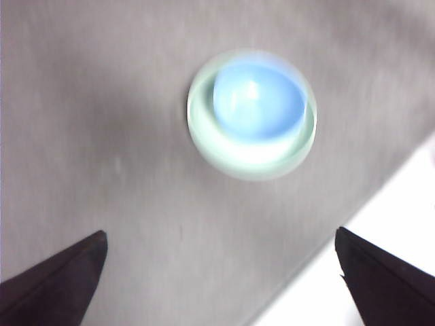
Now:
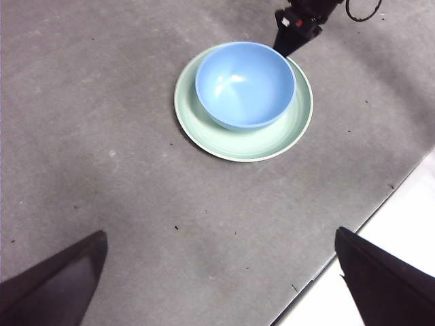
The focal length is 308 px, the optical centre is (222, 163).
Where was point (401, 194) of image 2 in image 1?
[388, 190]
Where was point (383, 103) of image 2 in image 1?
[384, 91]
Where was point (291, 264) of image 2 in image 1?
[282, 261]
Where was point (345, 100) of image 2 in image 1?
[345, 90]
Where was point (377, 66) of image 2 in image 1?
[383, 45]
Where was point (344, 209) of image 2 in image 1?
[333, 208]
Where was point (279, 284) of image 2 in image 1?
[271, 279]
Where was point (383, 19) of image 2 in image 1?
out of view
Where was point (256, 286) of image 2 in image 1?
[251, 282]
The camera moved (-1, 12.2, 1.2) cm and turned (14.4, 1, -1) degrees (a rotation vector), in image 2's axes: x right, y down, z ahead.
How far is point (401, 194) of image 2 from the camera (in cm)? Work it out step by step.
In image 1: (388, 190)
Lens distortion: small
With the camera's turn undone = (388, 190) rotated by (-14.4, -1, 1) degrees = (389, 274)
Parallax in y = 274 - 194 = 80 px
Pixels from centre = 274 - 163 = 111 px
Depth = (focal length * move down - pixels from centre * move ahead) / parallax = (308 * 12.2 - 111 * 1.2) / 80 = (3757.6 - 133.2) / 80 = 3624.4 / 80 = 45.3 cm
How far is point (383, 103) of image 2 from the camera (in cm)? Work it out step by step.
In image 1: (384, 91)
Lens distortion: small
With the camera's turn undone = (384, 91) rotated by (-14.4, -1, 1) degrees = (374, 173)
Parallax in y = 173 - 103 = 70 px
Pixels from centre = 173 - 163 = 10 px
Depth = (focal length * move down - pixels from centre * move ahead) / parallax = (308 * 12.2 - 10 * 1.2) / 70 = (3757.6 - 12) / 70 = 3745.6 / 70 = 53.5 cm
